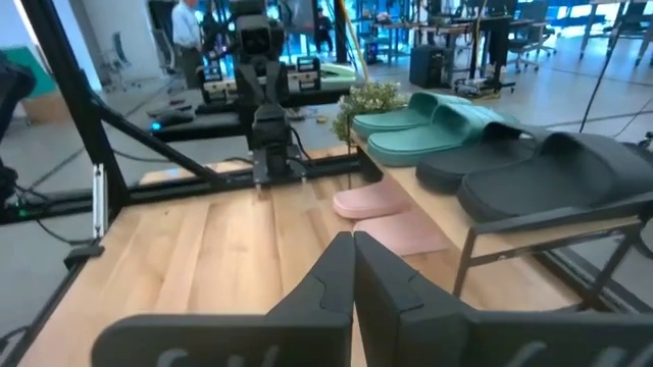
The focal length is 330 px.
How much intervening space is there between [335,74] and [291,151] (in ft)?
1.327

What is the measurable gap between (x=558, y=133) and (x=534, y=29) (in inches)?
222.63

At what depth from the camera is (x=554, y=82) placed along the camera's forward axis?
4.557 metres

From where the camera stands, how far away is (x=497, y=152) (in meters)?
0.425

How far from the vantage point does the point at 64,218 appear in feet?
2.370

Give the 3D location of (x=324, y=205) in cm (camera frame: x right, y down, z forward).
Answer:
(0.2, 4.1, 68.3)

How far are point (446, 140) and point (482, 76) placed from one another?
15.965ft

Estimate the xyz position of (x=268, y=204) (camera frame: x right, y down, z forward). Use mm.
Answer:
(-118, 40, 705)

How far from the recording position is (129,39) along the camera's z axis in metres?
5.278

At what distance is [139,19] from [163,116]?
5.339 meters

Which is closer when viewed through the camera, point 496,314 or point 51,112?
point 496,314

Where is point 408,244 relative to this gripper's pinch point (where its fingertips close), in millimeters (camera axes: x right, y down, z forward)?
(124, 75, 417)

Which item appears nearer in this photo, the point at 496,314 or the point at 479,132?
the point at 496,314

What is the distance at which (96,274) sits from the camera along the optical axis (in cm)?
54.4

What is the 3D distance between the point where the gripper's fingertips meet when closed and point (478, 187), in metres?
0.269

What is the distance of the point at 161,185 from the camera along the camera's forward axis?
0.790 m

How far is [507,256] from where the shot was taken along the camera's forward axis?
313mm

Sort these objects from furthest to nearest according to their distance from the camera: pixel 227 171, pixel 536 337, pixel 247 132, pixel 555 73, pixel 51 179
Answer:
pixel 555 73
pixel 51 179
pixel 247 132
pixel 227 171
pixel 536 337

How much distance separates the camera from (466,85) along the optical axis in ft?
14.681

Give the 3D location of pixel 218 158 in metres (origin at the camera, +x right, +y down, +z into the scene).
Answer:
(-0.311, -0.080, 0.976)

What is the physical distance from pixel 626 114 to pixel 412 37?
3.272m

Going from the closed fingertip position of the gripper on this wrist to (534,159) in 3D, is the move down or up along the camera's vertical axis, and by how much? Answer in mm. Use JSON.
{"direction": "up", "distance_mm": 48}

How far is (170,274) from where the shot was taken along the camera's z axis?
52.8 centimetres

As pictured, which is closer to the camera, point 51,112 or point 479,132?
point 479,132

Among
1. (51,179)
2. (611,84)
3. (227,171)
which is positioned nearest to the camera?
(227,171)

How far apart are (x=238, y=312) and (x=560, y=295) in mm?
430

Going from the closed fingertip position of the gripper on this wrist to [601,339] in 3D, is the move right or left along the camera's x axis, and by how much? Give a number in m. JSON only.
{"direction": "right", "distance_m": 0.020}
